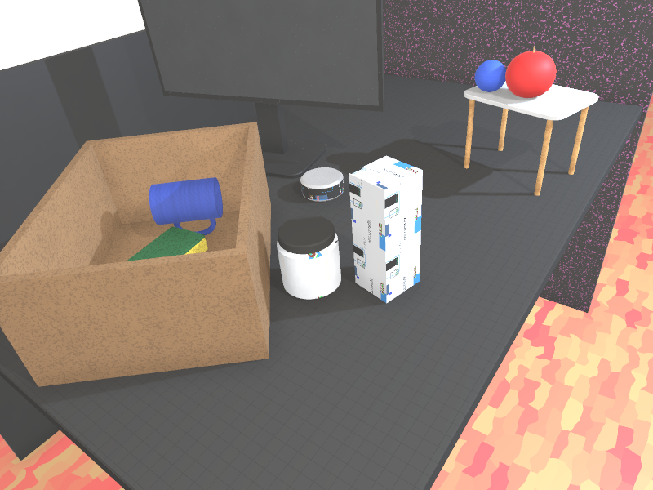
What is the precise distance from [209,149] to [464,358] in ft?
1.84

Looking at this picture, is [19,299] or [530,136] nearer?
[19,299]

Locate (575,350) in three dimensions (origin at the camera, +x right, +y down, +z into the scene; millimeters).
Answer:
(737, 314, 1484)

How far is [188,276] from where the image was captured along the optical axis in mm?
567

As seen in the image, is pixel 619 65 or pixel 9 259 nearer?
pixel 9 259

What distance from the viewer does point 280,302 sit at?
74.2 cm

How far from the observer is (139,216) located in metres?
0.95

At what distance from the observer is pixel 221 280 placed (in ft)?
1.88

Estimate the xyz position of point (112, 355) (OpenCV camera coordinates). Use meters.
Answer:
(-0.268, 0.139, 0.626)

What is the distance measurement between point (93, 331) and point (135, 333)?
49mm

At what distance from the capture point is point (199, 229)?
921mm

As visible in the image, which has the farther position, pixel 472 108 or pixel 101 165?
pixel 472 108

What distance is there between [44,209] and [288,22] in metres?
0.56

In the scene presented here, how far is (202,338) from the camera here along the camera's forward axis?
24.53 inches

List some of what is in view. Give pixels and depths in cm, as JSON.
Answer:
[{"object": "ball", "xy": [490, 76], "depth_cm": 90.7}, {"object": "can", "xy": [322, 184], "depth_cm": 95.9}]

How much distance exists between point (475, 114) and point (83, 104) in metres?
0.96

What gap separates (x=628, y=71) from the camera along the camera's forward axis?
1.20 metres

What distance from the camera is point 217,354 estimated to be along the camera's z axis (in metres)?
0.64
